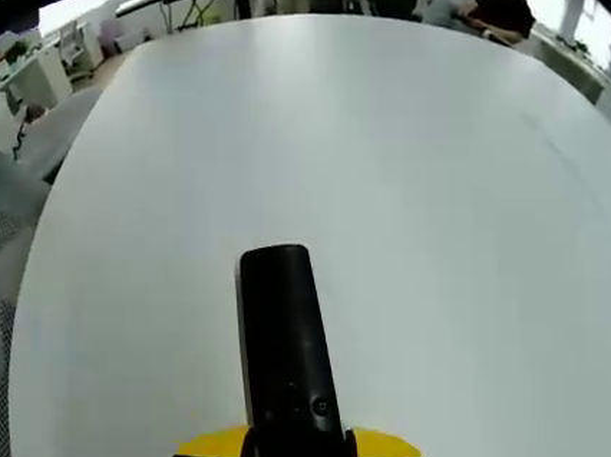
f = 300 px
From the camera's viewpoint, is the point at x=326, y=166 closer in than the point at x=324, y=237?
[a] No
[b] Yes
a

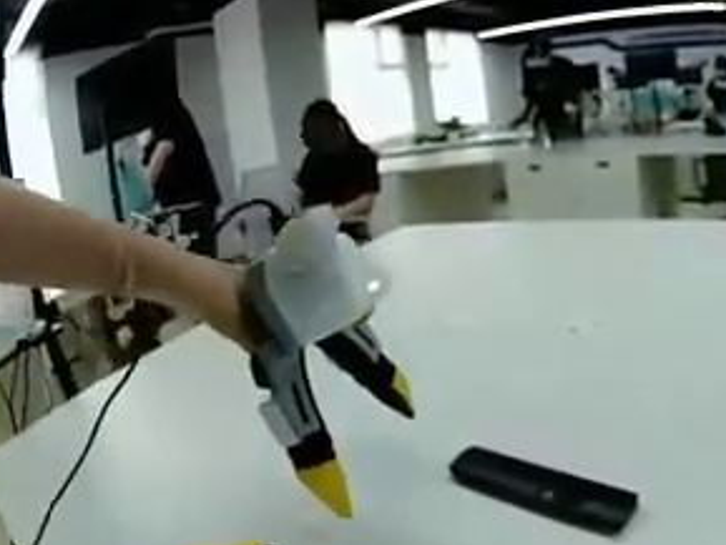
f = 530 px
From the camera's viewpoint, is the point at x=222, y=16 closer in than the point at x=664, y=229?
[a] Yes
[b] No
b

